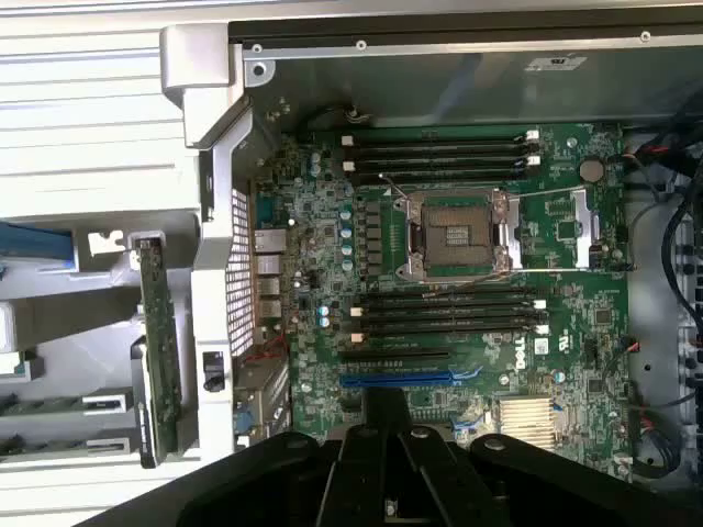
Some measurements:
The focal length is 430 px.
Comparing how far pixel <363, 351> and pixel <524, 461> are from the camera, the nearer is pixel <524, 461>.
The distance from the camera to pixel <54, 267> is 36.6 cm.
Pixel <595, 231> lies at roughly 30.2 cm from the camera.
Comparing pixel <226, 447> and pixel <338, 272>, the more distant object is pixel <338, 272>.
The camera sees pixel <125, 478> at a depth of 38.2 cm.
